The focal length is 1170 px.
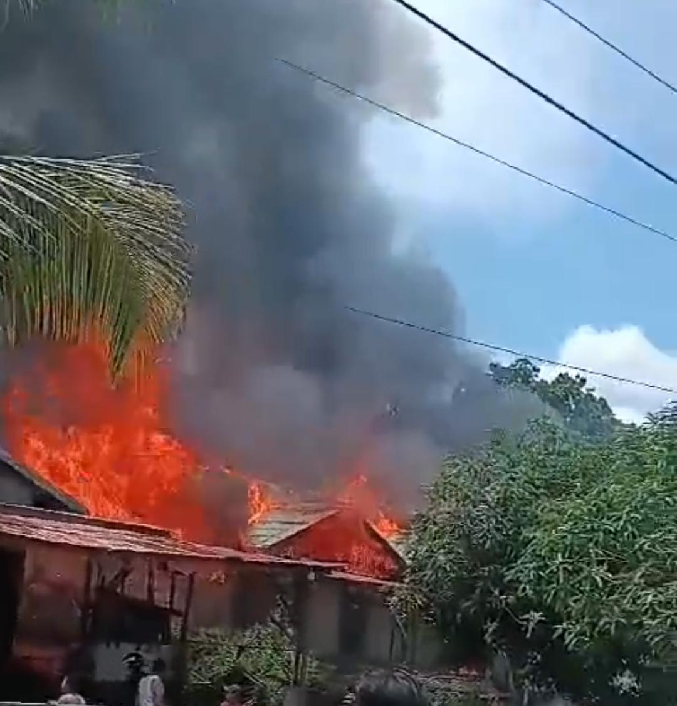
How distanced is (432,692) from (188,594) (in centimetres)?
329

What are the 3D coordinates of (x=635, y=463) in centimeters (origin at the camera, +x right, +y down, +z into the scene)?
(286, 107, 1130)

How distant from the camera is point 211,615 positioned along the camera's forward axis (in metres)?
15.2

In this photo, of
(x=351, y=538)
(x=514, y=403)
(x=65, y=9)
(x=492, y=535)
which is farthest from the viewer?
(x=514, y=403)

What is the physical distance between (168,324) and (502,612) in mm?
7984

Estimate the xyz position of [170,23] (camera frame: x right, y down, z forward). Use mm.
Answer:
(-3149, -6186, 22000)

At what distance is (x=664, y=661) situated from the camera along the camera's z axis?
10.2m

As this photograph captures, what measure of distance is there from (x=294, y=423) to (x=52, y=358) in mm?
5162

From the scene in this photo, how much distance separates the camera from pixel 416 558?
1302 centimetres

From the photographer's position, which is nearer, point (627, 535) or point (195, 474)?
point (627, 535)

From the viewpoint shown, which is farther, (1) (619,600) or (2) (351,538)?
(2) (351,538)

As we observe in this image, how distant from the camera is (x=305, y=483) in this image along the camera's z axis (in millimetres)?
22875

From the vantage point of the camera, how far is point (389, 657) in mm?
16422

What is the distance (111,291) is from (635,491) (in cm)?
703

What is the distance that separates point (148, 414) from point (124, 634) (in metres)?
7.17

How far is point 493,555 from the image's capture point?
1222 cm

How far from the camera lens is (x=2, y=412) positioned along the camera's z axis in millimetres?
19016

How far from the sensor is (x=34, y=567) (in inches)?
523

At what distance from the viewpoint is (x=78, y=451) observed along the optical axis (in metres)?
20.3

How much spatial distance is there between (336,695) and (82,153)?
10.1 m

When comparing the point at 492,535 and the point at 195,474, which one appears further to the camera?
the point at 195,474

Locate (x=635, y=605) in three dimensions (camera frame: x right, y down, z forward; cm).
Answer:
(254, 216, 1002)

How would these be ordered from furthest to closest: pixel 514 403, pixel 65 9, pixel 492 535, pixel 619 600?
1. pixel 514 403
2. pixel 65 9
3. pixel 492 535
4. pixel 619 600
